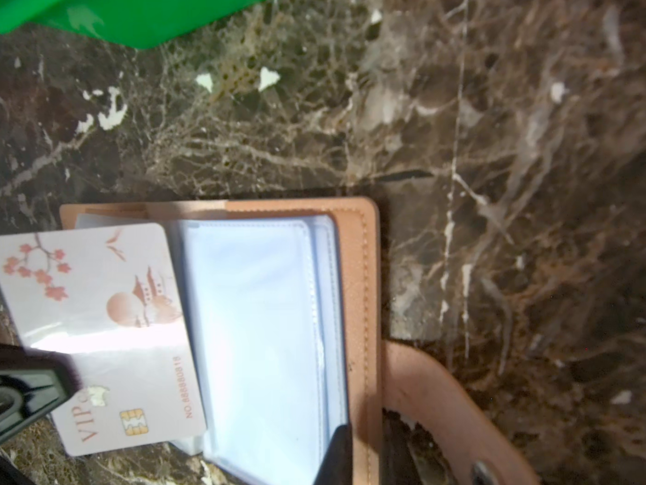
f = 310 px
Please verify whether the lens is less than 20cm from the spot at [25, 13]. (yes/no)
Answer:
Yes.
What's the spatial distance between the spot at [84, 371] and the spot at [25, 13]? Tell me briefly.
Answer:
Roughly 10.8cm.
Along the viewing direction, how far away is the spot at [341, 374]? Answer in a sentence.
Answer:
Its depth is about 9.3cm.
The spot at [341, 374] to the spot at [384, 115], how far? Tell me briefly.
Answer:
Around 7.2cm, point to point.
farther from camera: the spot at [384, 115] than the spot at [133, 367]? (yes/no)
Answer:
No.
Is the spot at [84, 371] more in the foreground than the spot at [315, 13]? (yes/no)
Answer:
No.
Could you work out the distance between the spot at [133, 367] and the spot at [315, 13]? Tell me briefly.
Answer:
~13.3cm
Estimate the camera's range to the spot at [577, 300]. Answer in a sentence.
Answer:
Its depth is about 6.6cm.
